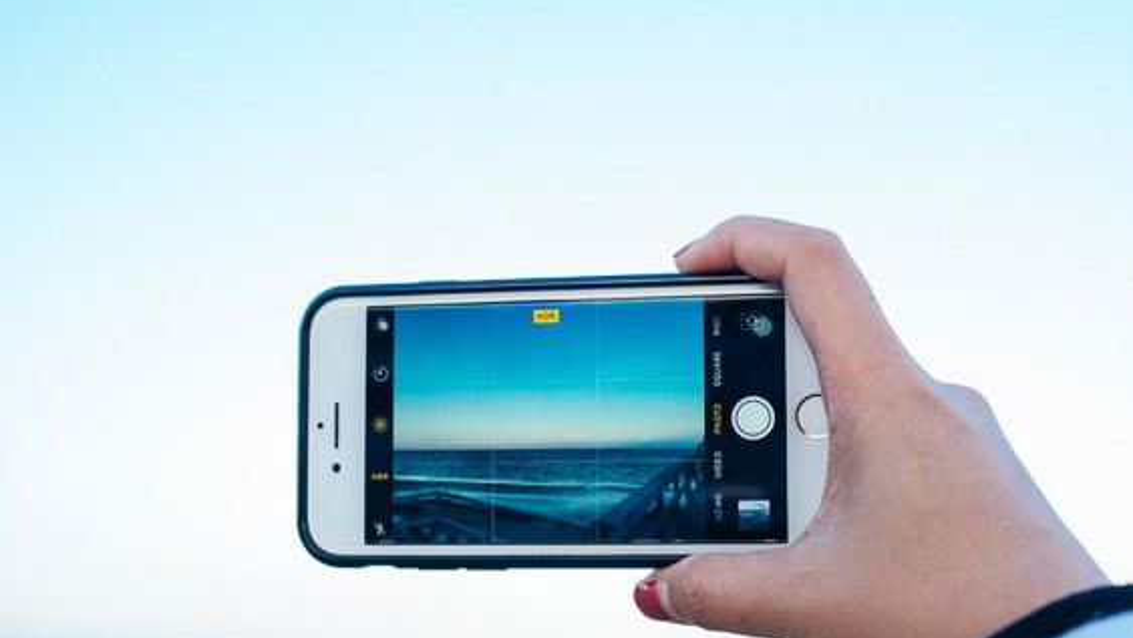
grip width for the smartphone (metres): 0.071
the smartphone real-world length (metres): 0.133
the black phone case width, estimated (metres): 0.081
3D distance between the black phone case at column 459, row 290 and the smartphone at column 556, row 421 (metres): 0.042
